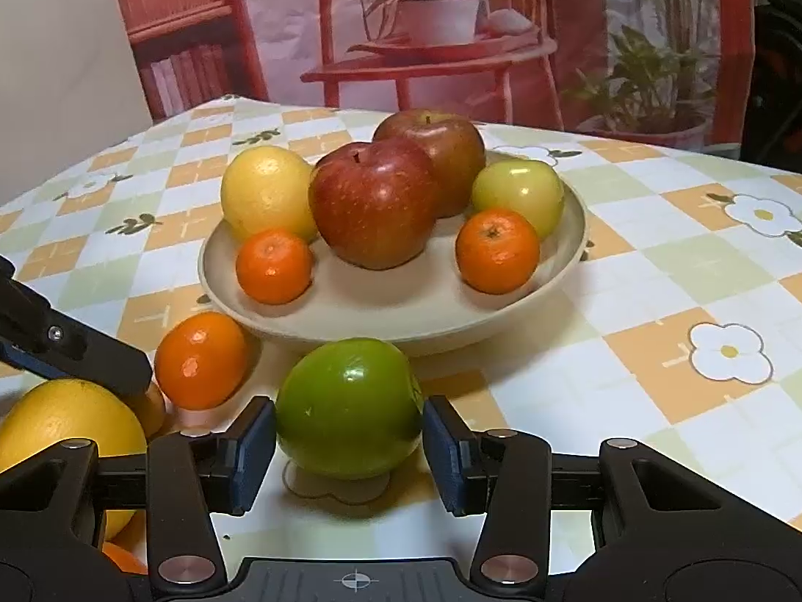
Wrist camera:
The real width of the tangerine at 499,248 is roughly 3.7cm.
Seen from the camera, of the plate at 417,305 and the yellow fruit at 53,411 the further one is the plate.
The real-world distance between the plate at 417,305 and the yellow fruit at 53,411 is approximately 15.9cm.
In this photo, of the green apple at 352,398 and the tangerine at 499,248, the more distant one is the tangerine.
